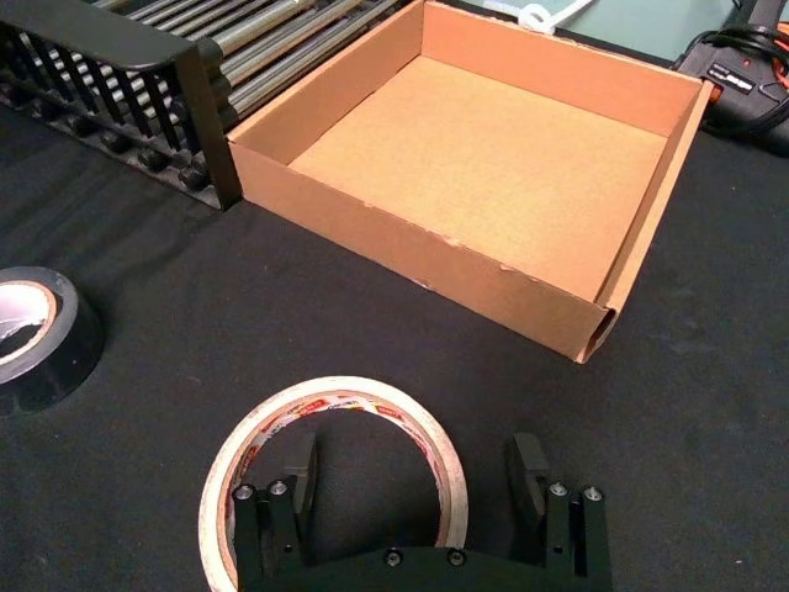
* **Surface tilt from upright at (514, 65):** 3°
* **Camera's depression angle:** 52°
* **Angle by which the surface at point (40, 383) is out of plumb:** 1°
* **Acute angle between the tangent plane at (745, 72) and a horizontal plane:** 36°
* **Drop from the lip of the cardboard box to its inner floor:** 3.8 centimeters
